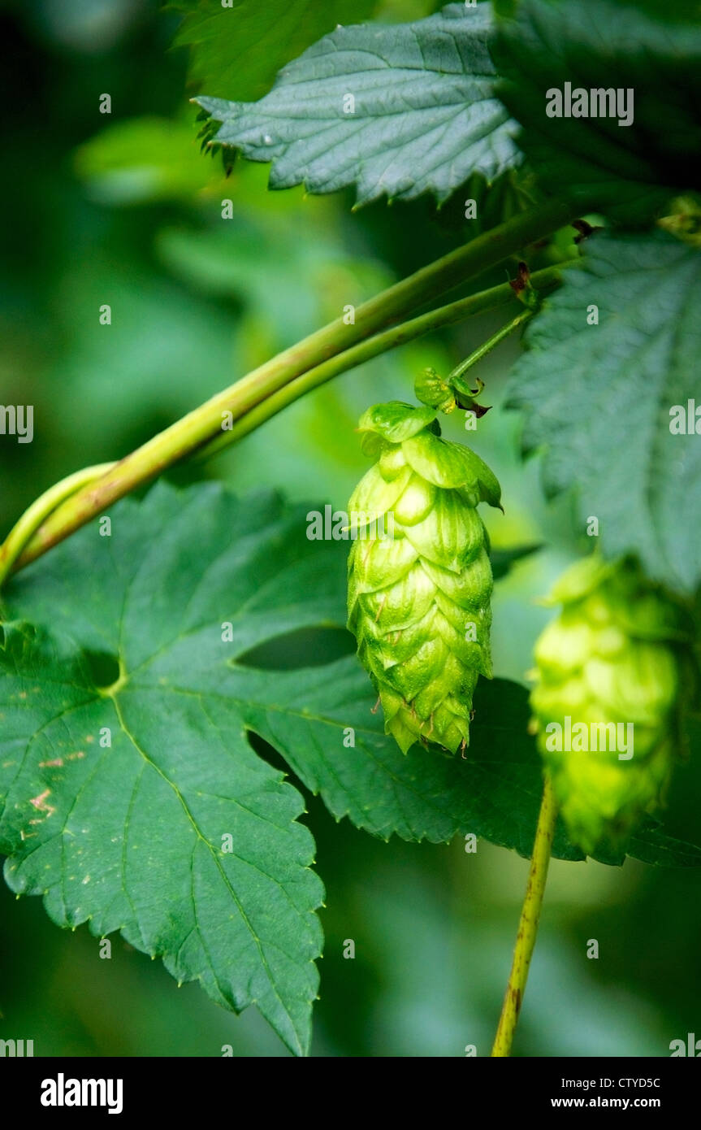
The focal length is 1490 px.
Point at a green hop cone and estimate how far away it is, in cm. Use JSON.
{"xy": [422, 574], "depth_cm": 18.3}
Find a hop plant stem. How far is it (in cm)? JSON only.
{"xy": [297, 367], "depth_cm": 20.5}
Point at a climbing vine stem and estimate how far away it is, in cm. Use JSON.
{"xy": [529, 923], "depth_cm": 18.8}
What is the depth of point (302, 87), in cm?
18.9
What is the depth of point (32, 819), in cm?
20.9
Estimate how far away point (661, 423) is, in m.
0.163
